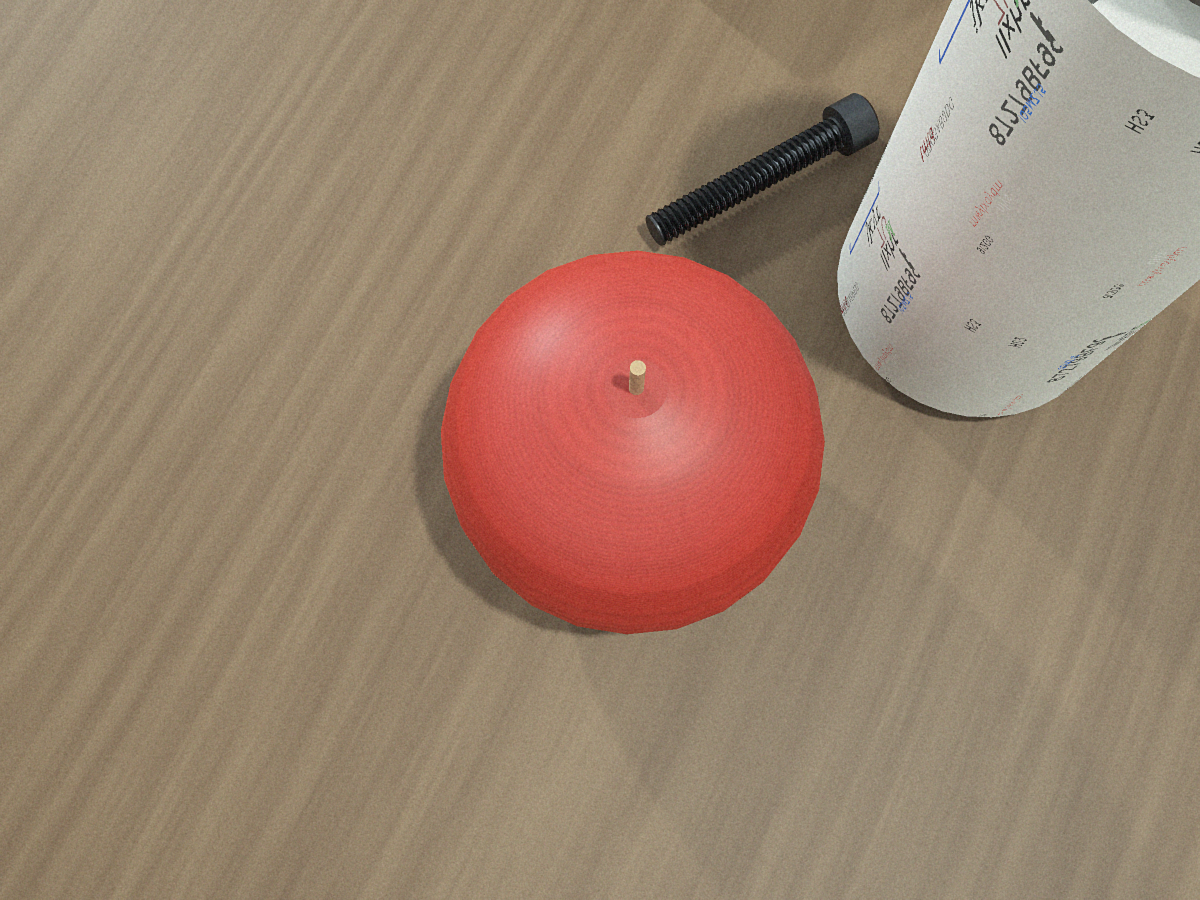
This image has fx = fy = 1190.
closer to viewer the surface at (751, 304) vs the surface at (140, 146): the surface at (751, 304)
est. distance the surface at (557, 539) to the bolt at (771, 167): 11.6 cm
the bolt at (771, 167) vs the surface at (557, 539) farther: the bolt at (771, 167)
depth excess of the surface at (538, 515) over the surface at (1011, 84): 3.7 cm
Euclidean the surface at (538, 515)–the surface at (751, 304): 5.4 cm
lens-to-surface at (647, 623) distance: 21.5 cm
